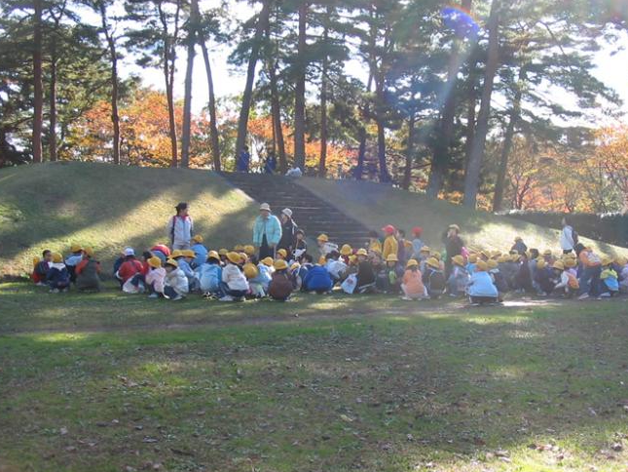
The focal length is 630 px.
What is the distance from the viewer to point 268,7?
2826cm

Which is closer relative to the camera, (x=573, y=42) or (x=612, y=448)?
(x=612, y=448)

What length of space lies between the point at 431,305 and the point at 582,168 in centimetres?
3662

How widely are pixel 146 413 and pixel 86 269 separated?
25.4 feet

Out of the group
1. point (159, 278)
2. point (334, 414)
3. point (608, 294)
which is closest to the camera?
point (334, 414)

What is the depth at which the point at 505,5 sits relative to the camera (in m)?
23.8

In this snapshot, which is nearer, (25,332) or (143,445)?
(143,445)

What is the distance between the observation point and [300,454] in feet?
16.9

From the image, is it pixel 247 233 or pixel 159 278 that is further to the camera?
pixel 247 233

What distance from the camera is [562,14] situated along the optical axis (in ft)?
74.1

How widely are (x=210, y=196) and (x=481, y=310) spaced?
12.1m

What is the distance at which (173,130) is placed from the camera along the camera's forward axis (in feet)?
107

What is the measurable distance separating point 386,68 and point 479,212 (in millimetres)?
8449

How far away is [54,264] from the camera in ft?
42.3

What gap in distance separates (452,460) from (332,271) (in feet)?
31.2

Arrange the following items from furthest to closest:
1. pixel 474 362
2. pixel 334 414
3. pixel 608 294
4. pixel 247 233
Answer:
pixel 247 233, pixel 608 294, pixel 474 362, pixel 334 414

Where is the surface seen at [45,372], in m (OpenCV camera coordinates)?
(-2.82, 1.43, 6.66)

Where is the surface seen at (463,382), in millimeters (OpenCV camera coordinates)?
(1693, 1654, 7098)

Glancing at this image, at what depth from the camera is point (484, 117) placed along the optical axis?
26.1 meters

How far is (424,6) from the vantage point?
2370 centimetres

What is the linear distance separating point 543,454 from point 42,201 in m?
16.3

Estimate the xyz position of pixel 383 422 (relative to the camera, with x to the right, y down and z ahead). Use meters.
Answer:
(0.65, 1.76, 5.93)

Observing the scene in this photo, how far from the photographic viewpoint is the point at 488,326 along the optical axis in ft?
33.0
